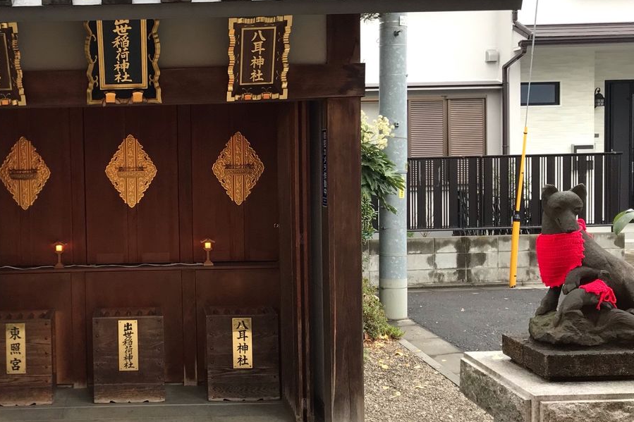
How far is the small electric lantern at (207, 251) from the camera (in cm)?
838.3
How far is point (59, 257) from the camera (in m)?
8.28
